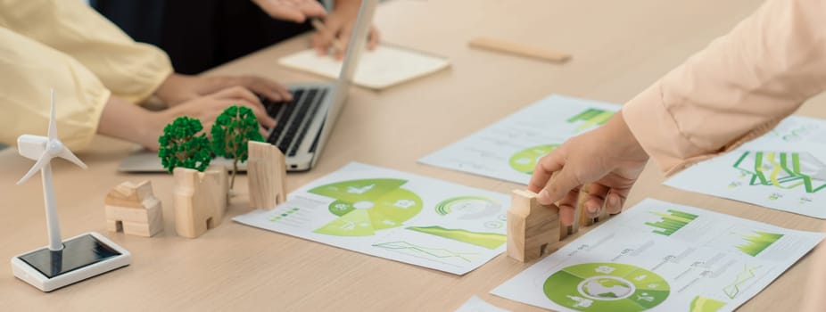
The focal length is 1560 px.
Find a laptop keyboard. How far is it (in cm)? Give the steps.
Pixel: (293, 118)
Edge pixels: (276, 145), (311, 88)
Size in pixels = sqrt((311 - 276)^2 + (145 - 88)^2) = 67 px
Real size ≈ 9.1 cm
Depth = focal length * real size / size in pixels = 1560 * 9.1 / 67 = 211.9 cm
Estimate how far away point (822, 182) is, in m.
1.872
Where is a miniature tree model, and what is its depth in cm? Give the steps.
Pixel: (235, 135)
Edge pixels: (229, 187), (240, 106)
Size in pixels = sqrt((240 - 229)^2 + (187 - 106)^2) = 82 px
Real size ≈ 9.6 cm
Depth = focal length * real size / size in pixels = 1560 * 9.6 / 82 = 182.6 cm
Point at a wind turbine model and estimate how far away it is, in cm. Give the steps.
Pixel: (60, 251)
Edge pixels: (53, 89), (74, 282)
Size in pixels = sqrt((74 - 53)^2 + (282 - 89)^2) = 194 px
Real size ≈ 20.9 cm
Depth = focal length * real size / size in pixels = 1560 * 20.9 / 194 = 168.1 cm
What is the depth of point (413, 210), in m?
1.817
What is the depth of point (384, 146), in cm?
202.9
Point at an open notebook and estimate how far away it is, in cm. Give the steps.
Pixel: (371, 66)
Edge pixels: (278, 62), (446, 66)
Size in pixels = sqrt((446 - 278)^2 + (66 - 62)^2) = 168 px
Real size ≈ 25.4 cm
Depth = focal length * real size / size in pixels = 1560 * 25.4 / 168 = 235.9 cm
